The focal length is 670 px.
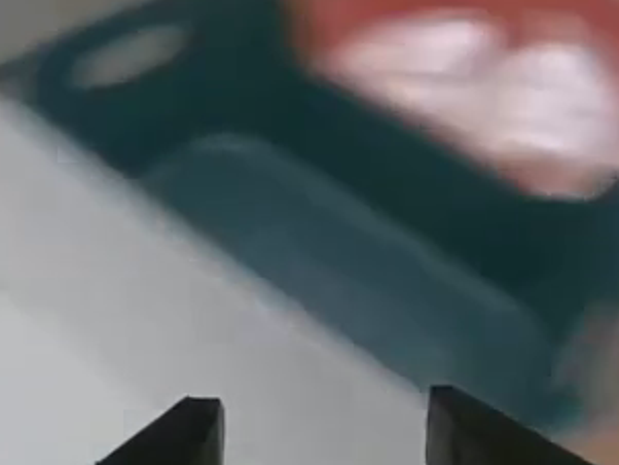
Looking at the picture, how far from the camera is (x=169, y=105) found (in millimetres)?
287

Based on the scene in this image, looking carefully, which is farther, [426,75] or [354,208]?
[426,75]

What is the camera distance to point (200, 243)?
279mm

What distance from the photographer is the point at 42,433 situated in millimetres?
206

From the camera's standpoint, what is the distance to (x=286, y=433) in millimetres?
183

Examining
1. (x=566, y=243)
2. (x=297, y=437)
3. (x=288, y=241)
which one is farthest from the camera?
(x=288, y=241)

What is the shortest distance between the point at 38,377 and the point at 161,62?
0.13 m

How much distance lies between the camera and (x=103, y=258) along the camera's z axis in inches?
7.55

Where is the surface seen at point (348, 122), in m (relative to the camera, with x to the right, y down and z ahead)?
(0.016, -0.047, 0.297)

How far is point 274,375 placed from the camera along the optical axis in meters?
0.17

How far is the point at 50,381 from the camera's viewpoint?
8.60 inches

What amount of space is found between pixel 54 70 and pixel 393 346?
0.528 feet

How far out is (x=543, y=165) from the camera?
29.3cm

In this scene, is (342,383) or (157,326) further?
(157,326)

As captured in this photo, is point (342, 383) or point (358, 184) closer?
point (342, 383)

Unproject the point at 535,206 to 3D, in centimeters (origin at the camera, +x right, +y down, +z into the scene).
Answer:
(8.7, -0.9, 26.8)

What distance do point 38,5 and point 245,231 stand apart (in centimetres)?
191.1

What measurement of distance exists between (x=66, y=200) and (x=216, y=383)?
0.07 m

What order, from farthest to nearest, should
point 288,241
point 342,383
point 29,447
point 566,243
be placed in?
1. point 288,241
2. point 566,243
3. point 29,447
4. point 342,383

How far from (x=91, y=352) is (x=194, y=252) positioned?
0.278ft

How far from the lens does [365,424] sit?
6.25 inches

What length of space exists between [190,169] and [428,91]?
0.12 m

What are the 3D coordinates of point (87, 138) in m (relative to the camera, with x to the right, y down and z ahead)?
(-0.085, -0.035, 0.251)
